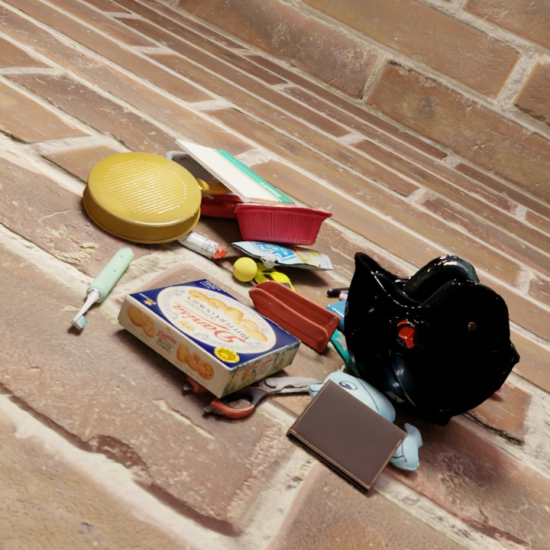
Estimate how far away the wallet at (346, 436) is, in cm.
87.1
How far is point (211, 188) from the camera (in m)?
1.34
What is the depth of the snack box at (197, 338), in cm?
93.8
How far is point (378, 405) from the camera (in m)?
0.91
